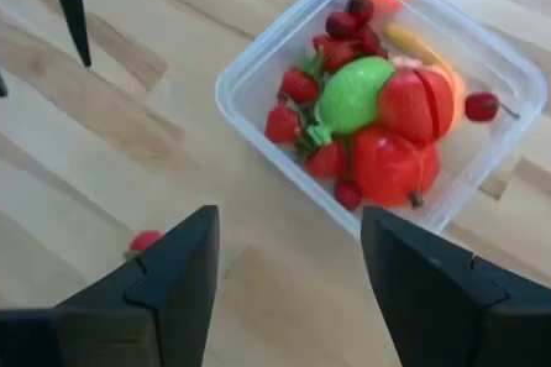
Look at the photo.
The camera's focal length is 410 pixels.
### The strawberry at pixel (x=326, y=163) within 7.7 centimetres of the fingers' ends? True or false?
False.

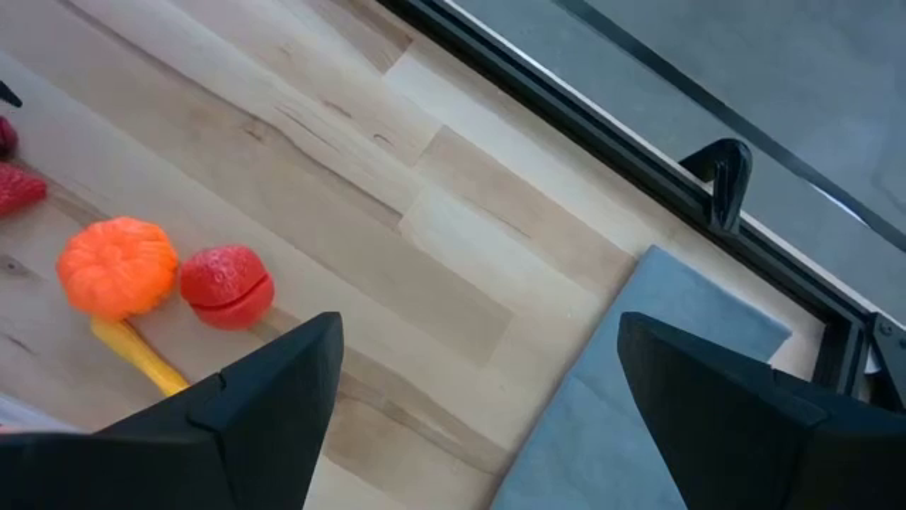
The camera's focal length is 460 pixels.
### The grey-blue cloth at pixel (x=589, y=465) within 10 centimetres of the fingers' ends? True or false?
False.

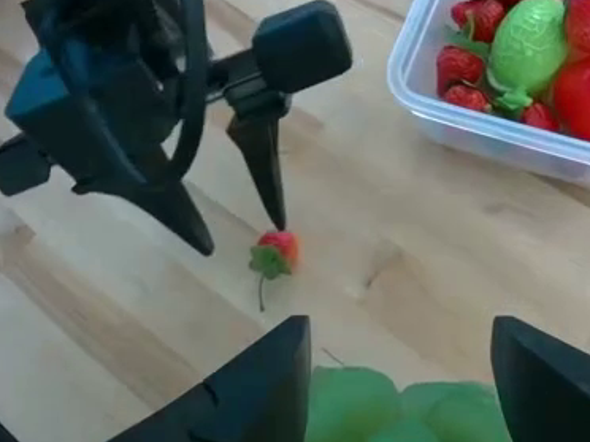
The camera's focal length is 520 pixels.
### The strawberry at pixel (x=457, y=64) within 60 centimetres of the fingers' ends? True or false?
True.

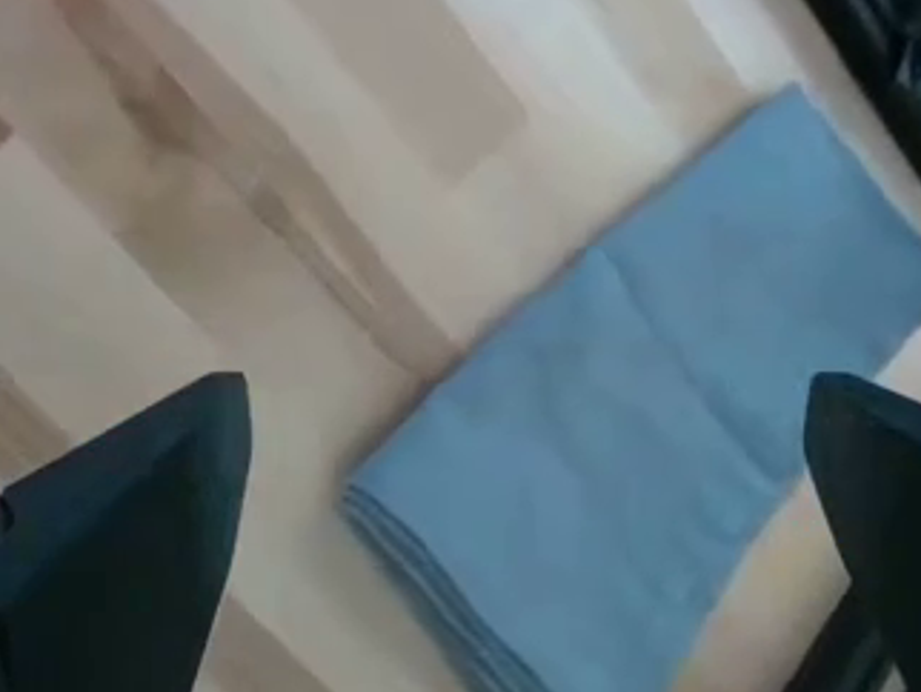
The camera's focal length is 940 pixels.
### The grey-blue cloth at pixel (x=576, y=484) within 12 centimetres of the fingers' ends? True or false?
False.

